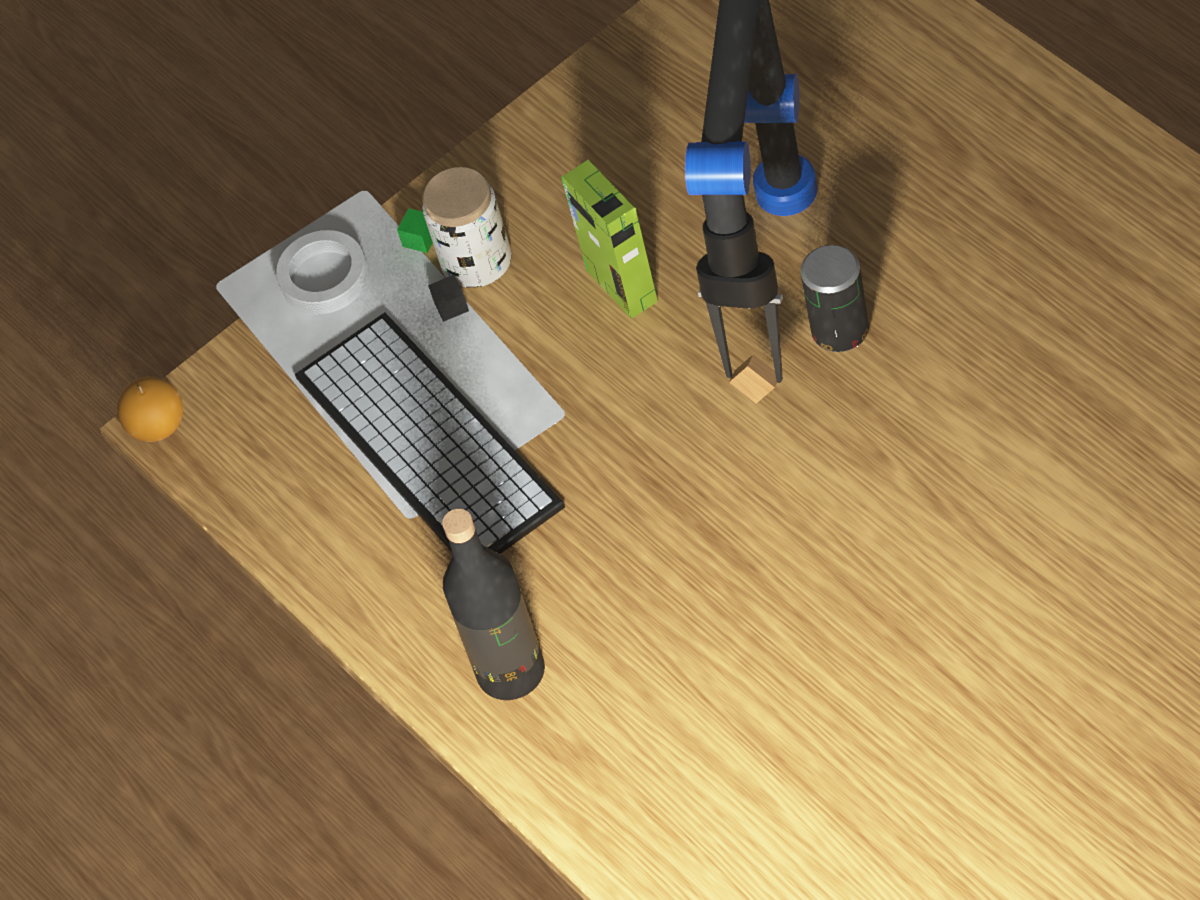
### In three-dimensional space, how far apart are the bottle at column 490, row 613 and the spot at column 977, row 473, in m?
0.59

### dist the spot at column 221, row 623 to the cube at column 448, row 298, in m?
1.04

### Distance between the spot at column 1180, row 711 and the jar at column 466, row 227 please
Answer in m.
0.98

